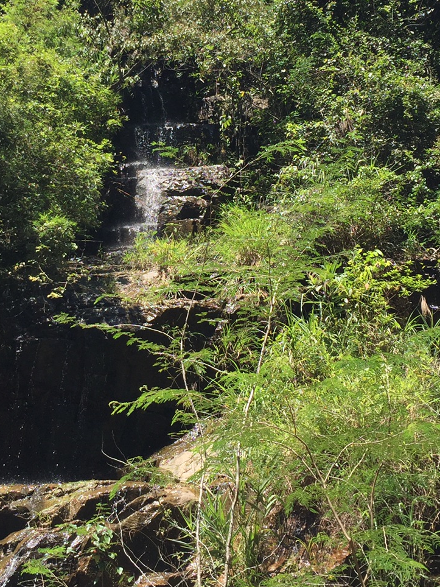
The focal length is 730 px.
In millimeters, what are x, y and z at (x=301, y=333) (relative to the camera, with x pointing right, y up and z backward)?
(698, -327, -6653)

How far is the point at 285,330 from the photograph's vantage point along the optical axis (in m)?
6.42

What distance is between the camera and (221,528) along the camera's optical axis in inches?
211

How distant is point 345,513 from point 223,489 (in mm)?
1141

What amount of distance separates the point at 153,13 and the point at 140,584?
11.6m

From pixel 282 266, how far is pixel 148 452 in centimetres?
394

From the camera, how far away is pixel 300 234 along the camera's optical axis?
6.52m

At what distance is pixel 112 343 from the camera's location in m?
9.07

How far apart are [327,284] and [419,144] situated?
379 centimetres

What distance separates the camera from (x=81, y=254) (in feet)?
38.8

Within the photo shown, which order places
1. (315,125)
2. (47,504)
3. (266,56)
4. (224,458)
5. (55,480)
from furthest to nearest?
(266,56) > (315,125) > (55,480) > (47,504) > (224,458)

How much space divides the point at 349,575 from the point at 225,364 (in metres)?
2.73

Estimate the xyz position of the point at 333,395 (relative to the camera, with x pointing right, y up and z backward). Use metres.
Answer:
(0.72, -0.64, -5.02)

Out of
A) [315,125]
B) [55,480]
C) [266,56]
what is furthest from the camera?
[266,56]

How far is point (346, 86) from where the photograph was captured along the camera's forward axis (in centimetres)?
1140

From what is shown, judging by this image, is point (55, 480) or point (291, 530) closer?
point (291, 530)

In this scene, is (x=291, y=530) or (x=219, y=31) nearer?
(x=291, y=530)

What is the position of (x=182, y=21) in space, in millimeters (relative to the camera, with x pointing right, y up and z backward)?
(-719, 5490, -14254)

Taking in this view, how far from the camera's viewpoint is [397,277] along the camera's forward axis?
801 centimetres

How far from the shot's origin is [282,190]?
10134 millimetres

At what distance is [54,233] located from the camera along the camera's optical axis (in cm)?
893

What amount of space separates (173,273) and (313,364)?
3186 millimetres

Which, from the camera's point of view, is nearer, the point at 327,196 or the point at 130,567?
the point at 130,567
